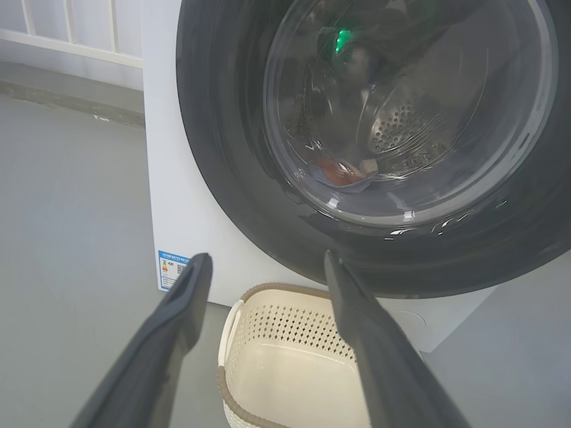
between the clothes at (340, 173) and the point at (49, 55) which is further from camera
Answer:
point at (49, 55)
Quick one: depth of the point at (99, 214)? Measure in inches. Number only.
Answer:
26.4
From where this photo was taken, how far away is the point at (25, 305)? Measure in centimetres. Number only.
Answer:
46.1
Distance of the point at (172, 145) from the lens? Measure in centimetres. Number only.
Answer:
38.4
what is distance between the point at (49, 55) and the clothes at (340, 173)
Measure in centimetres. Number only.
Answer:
136.8
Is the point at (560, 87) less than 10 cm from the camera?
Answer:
No
